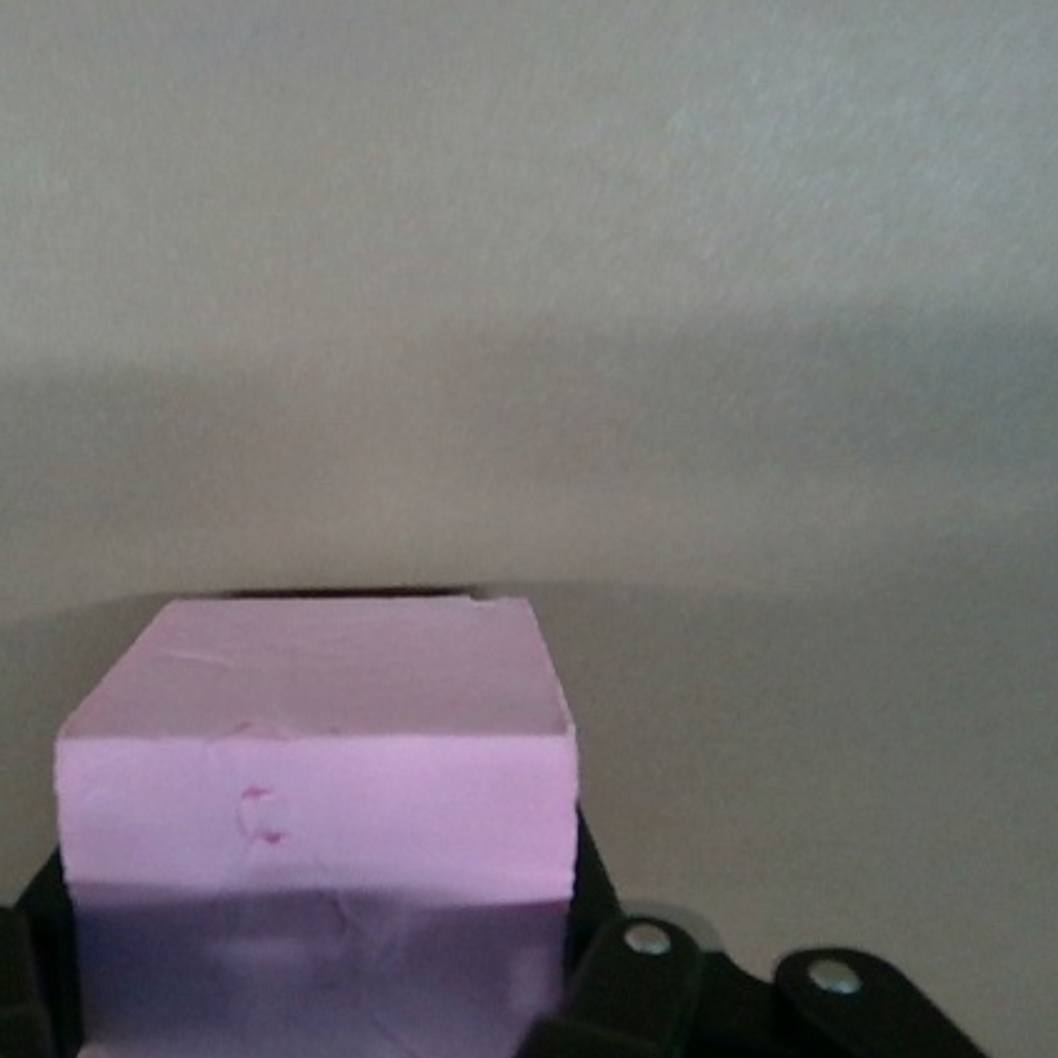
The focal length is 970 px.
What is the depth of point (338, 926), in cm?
11.8
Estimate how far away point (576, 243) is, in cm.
17.3
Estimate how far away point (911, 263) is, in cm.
17.6
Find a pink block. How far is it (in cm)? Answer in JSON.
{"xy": [316, 794], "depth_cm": 11.5}
